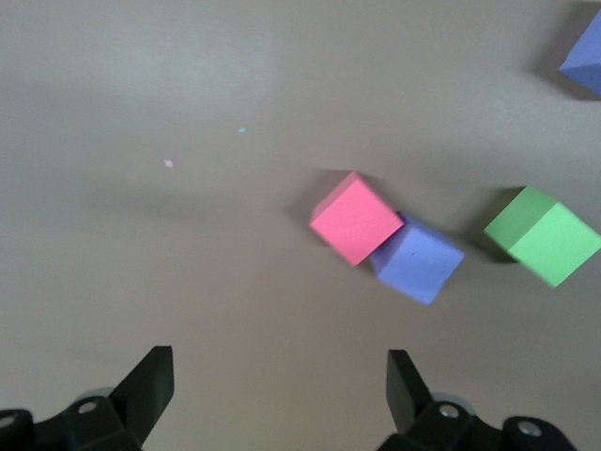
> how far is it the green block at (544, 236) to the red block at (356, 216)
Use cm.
Close to 16.9 centimeters.
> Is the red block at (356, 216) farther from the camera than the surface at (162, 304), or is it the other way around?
My answer is the surface at (162, 304).
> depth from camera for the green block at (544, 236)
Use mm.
Roughly 323 millimeters.
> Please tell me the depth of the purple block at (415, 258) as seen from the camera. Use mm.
I'd estimate 333 millimeters.
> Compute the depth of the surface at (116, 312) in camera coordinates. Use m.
I'd estimate 0.453 meters.
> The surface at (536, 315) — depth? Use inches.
Roughly 16.3 inches from the viewpoint.
